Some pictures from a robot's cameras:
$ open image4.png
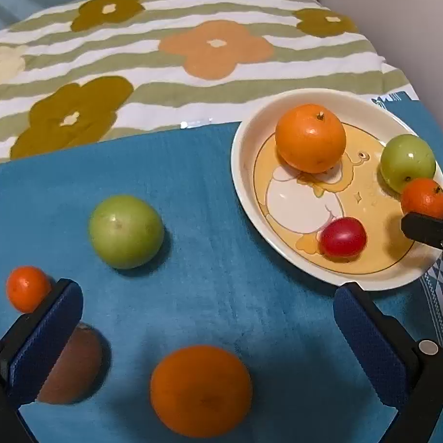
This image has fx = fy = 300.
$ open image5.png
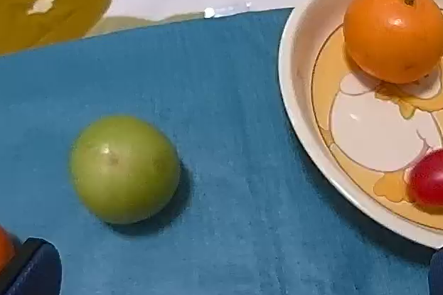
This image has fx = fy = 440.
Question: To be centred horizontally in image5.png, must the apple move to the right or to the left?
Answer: Right

